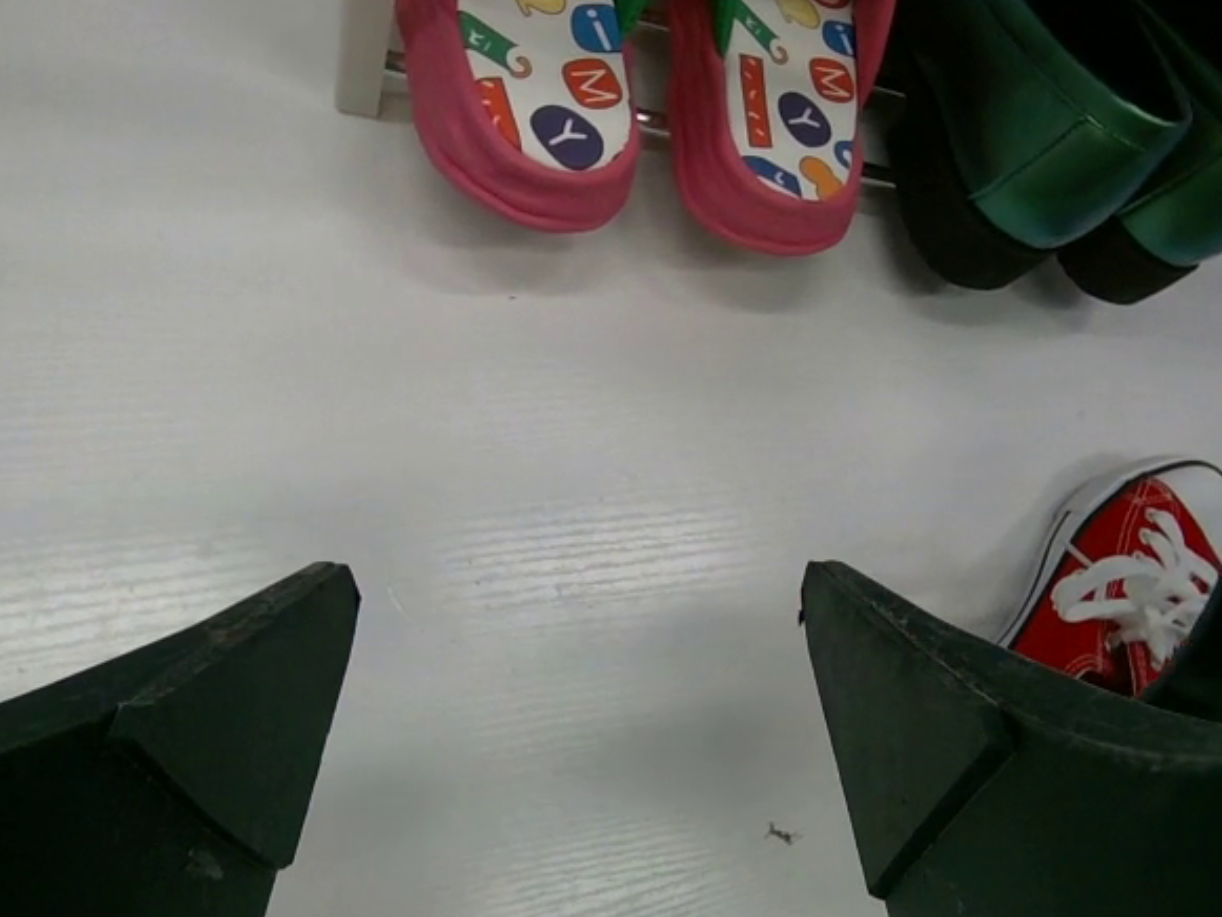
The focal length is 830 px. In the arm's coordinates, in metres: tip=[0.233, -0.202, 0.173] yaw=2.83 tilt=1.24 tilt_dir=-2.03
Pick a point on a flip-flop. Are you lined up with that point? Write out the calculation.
Flip-flop: pixel (779, 55)
Going straight down, the gripper lands at: (423, 668)
Offset right in the image ≈ 0.117 m
Offset up in the image ≈ 0.245 m
Image right, in the arm's axes = (cos(yaw), sin(yaw)) = (cos(2.83), sin(2.83)) = (-0.952, 0.307)
Image up, in the arm's axes = (-sin(yaw), cos(yaw)) = (-0.307, -0.952)
Move = offset right × image right + offset up × image up = 0.117 × (-0.952, 0.307) + 0.245 × (-0.307, -0.952) = (-0.187, -0.197) m
New position = tip + move = (0.233, -0.202) + (-0.187, -0.197) = (0.046, -0.399) m
Length of the move = √((-0.187)² + (-0.197)²) = 0.272 m
Lined up (within 0.02 m)? 0.272 ≥ 0.02, so no
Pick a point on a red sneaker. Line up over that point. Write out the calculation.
Red sneaker: pixel (1138, 541)
Going straight down, the gripper lands at: (423, 668)
Offset right in the image ≈ 0.312 m
Offset up in the image ≈ 0.061 m
Image right, in the arm's axes = (cos(yaw), sin(yaw)) = (cos(2.83), sin(2.83)) = (-0.952, 0.307)
Image up, in the arm's axes = (-sin(yaw), cos(yaw)) = (-0.307, -0.952)
Move = offset right × image right + offset up × image up = 0.312 × (-0.952, 0.307) + 0.061 × (-0.307, -0.952) = (-0.316, 0.038) m
New position = tip + move = (0.233, -0.202) + (-0.316, 0.038) = (-0.083, -0.164) m
Length of the move = √((-0.316)² + 0.038²) = 0.318 m
Already lined up (within 0.02 m)? 0.318 ≥ 0.02, so no
